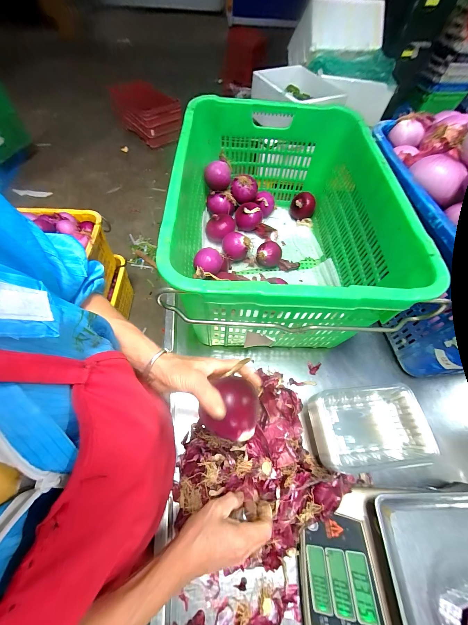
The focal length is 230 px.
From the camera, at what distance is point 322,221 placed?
0.720 m

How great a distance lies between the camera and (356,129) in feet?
1.869

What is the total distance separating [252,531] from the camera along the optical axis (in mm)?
289

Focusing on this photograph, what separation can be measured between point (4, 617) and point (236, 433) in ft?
0.649

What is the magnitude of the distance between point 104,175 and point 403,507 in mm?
2441

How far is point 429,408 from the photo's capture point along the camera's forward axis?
1.767 feet

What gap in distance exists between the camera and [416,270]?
374mm

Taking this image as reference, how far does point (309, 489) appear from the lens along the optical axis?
386mm

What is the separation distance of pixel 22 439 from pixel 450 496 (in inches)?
20.91

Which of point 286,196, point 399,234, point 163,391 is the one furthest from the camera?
point 286,196

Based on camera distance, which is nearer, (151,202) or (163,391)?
(163,391)

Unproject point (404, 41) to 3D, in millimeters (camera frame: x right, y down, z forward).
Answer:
(1257, -1991, 1725)

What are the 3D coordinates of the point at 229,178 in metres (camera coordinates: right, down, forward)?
(-0.012, -0.385, 0.673)

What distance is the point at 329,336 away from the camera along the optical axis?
0.496 m

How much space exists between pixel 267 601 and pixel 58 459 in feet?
1.413

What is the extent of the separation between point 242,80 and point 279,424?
262.3 centimetres

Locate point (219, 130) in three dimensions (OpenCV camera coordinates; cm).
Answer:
(-3.8, -47.8, 61.5)

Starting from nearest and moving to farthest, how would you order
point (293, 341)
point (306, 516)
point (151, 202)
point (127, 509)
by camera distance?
point (127, 509) → point (306, 516) → point (293, 341) → point (151, 202)

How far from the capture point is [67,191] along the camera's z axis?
1936 mm

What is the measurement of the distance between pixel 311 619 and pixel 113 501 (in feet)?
1.264

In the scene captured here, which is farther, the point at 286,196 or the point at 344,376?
the point at 286,196

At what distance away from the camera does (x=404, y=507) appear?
34.5 cm

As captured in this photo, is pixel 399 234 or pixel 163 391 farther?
pixel 399 234
